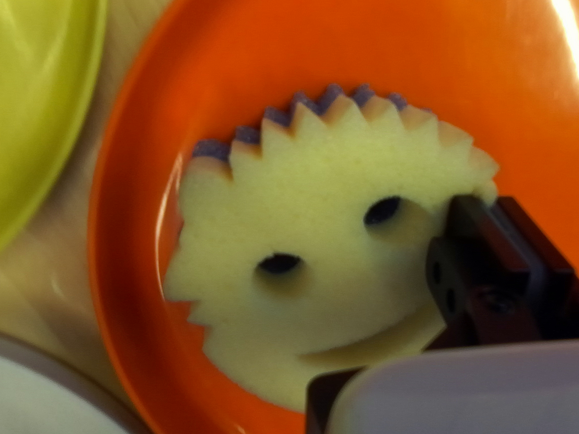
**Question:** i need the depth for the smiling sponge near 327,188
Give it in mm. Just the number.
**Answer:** 149

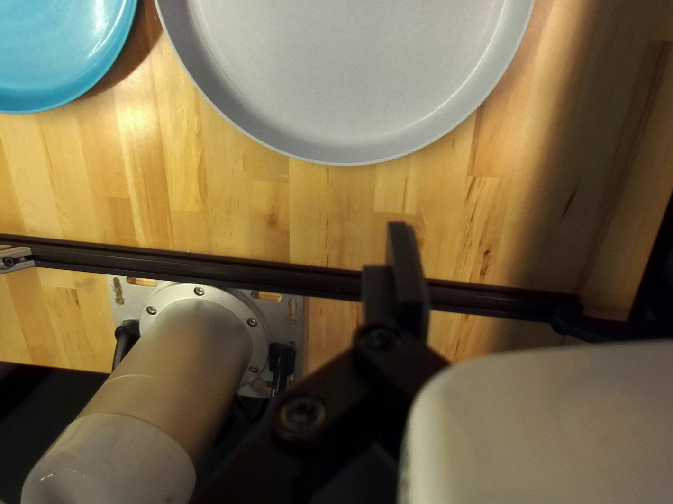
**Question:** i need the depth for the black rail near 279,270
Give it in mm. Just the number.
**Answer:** 444

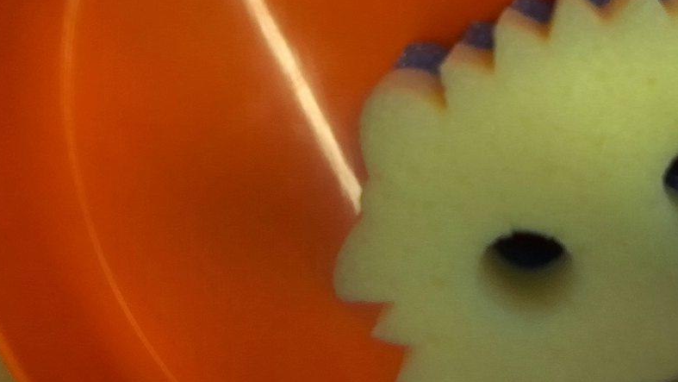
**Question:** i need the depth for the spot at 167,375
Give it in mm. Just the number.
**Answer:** 234

